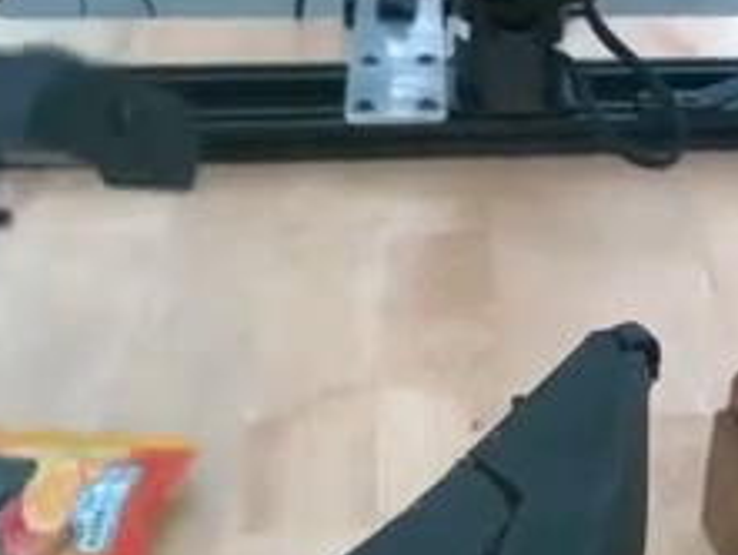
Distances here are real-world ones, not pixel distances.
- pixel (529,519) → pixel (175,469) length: 32.9 cm
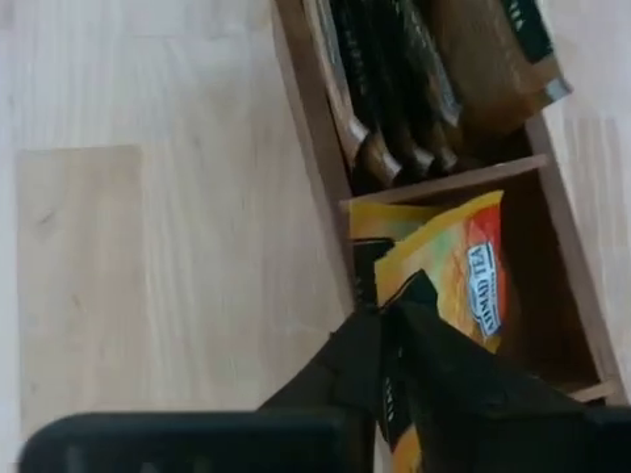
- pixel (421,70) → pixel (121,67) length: 13.1 cm
